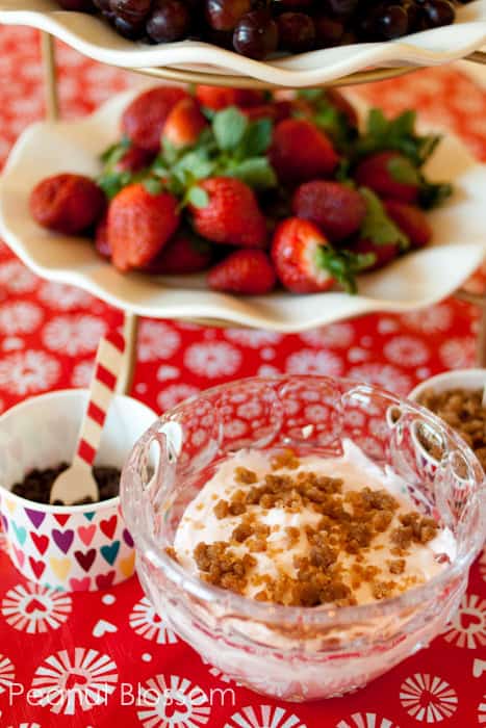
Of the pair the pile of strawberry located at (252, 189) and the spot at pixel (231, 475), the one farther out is the pile of strawberry located at (252, 189).
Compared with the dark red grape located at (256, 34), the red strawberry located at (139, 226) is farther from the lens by 13.5 centimetres.
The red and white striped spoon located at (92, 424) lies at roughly 62.3 centimetres from the camera.
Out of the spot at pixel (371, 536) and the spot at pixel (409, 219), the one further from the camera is the spot at pixel (409, 219).
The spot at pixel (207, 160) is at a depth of 73.5 centimetres.
